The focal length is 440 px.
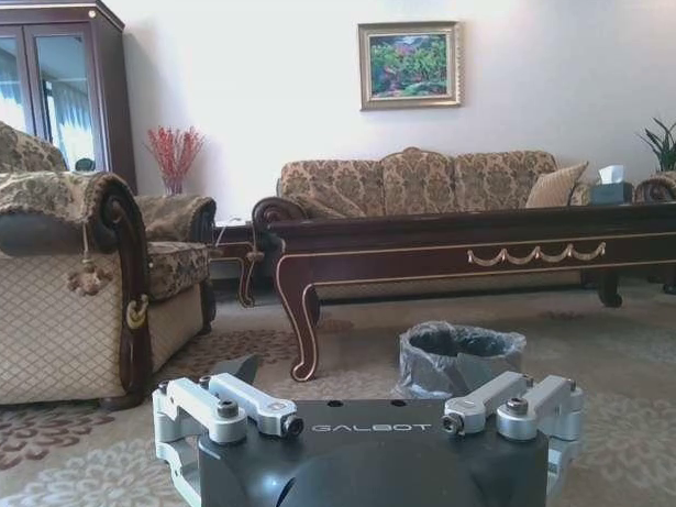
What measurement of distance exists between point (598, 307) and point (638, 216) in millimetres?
920

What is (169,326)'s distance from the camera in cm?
151.5

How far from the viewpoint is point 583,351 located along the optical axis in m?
1.485

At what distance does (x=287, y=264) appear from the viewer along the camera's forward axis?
1322mm

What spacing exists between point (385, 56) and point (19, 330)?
304.1cm

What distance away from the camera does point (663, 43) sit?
134.49 inches

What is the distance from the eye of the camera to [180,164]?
10.532 ft

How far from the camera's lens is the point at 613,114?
11.256 feet

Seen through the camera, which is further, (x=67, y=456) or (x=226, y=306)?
(x=226, y=306)

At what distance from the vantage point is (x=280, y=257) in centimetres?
132.1

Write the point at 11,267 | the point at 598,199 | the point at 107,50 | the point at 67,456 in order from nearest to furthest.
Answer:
the point at 67,456
the point at 11,267
the point at 598,199
the point at 107,50

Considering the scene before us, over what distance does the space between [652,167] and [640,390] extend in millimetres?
2977

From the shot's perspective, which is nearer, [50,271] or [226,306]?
[50,271]

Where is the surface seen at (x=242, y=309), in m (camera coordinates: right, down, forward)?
(-0.568, 0.333, 2.552)

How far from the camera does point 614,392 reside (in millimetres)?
1150

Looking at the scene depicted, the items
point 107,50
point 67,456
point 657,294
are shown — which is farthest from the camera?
point 107,50

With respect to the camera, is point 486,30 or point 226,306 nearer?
point 226,306

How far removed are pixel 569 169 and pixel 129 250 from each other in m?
2.609

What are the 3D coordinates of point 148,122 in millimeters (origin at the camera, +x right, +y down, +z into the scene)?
(-1446, -999, 3297)

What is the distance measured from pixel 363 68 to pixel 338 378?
2.683 metres

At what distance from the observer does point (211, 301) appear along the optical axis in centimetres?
203.7

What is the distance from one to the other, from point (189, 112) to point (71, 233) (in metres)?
2.554

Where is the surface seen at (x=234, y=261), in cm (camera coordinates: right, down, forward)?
(-65.3, 4.9, 272.3)
